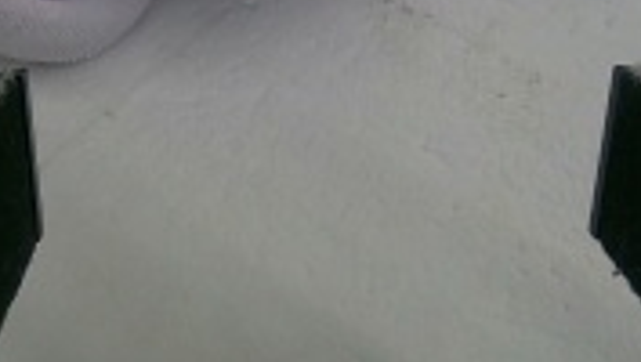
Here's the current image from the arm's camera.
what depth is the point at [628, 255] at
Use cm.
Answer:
That's 10.0 cm.
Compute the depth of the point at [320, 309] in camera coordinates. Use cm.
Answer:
It's roughly 14.9 cm from the lens.
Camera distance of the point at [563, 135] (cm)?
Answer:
It's roughly 17.8 cm from the lens.
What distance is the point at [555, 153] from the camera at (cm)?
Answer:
The depth is 17.5 cm.
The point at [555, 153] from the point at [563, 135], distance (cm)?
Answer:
I get 0.6 cm.
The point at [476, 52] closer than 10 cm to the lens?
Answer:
no
